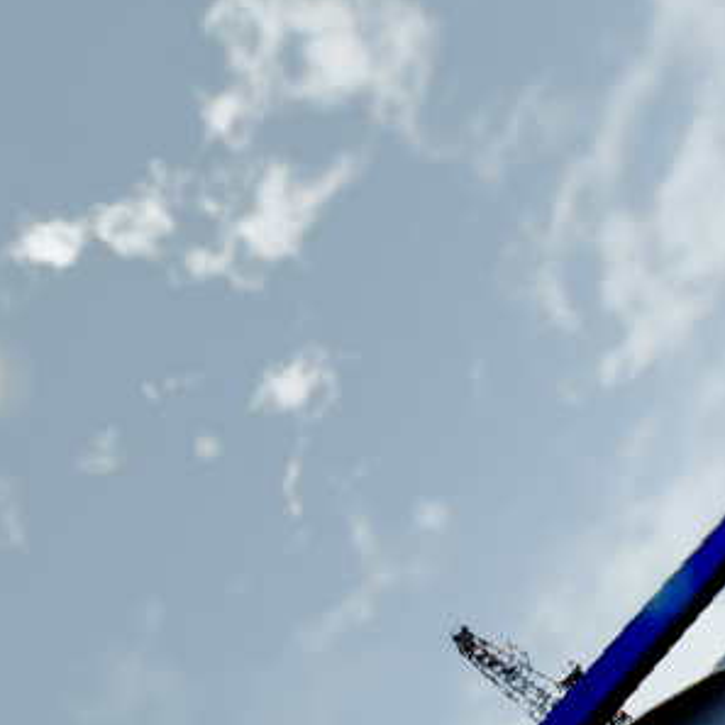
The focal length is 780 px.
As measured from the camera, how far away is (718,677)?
8.37 feet

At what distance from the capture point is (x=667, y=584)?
259 cm

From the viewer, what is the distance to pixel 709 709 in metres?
2.44

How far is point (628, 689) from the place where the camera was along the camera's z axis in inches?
97.3
